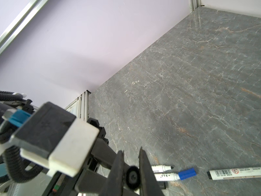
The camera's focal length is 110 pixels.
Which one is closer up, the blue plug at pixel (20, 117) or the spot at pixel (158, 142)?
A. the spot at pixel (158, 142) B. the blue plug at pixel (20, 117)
B. the blue plug at pixel (20, 117)
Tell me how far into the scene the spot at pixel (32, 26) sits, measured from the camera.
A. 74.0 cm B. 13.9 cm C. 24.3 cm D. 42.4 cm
D. 42.4 cm
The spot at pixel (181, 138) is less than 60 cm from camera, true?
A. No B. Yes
B. Yes
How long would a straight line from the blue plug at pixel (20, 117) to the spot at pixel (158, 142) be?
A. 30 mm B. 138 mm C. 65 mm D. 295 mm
D. 295 mm
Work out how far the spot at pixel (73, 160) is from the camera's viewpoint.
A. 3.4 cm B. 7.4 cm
B. 7.4 cm
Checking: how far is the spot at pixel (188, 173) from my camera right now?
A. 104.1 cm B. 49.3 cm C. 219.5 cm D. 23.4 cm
D. 23.4 cm
